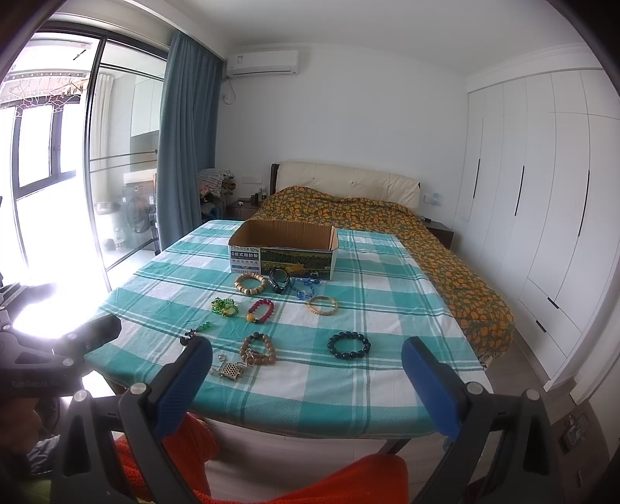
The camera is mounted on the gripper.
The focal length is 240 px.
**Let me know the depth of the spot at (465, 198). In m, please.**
2.35 m

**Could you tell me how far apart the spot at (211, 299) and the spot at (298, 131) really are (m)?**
2.53 m

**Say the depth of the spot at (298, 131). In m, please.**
2.42 m

